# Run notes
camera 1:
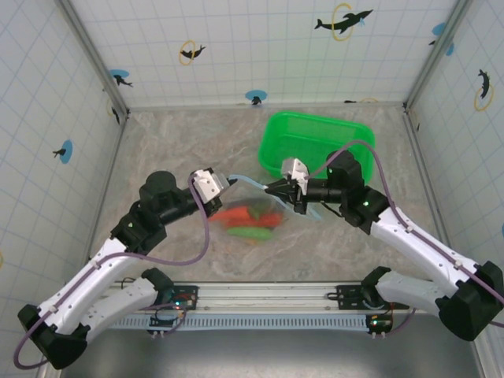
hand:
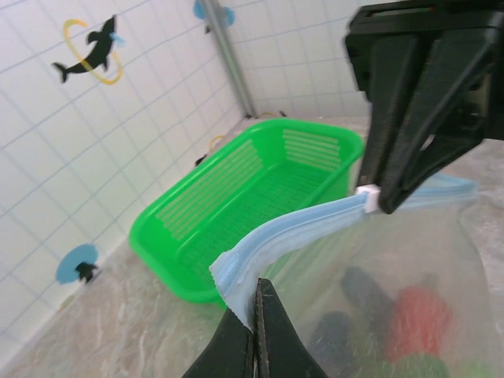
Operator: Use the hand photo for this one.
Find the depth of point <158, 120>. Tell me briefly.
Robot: Around 73.7 cm.
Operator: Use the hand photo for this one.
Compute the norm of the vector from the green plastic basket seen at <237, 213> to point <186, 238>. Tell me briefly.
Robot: Close to 10.8 cm.
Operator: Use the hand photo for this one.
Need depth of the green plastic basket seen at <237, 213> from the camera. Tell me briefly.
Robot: Close to 60.0 cm.
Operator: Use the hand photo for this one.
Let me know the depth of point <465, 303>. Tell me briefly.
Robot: That's 34.6 cm.
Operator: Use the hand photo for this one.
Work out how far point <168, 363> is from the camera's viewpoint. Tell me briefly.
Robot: Close to 42.0 cm.
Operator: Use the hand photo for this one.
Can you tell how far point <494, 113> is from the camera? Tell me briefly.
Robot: Somewhere near 15.3 cm.
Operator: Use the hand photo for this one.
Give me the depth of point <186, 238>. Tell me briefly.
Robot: Its depth is about 58.7 cm.
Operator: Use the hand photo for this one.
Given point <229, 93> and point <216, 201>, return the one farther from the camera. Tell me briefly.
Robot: It's point <229, 93>.
